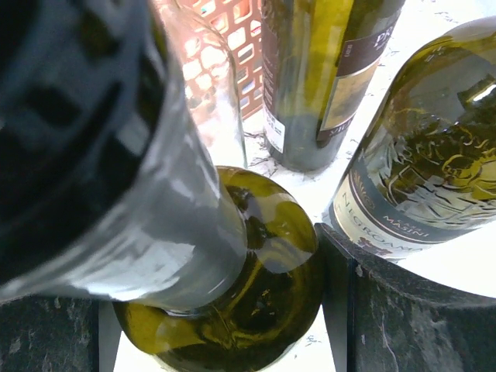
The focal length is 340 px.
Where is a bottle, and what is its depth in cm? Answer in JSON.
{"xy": [459, 158], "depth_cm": 11.2}
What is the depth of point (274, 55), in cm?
19.6
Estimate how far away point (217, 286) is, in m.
0.089
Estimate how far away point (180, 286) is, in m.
0.075
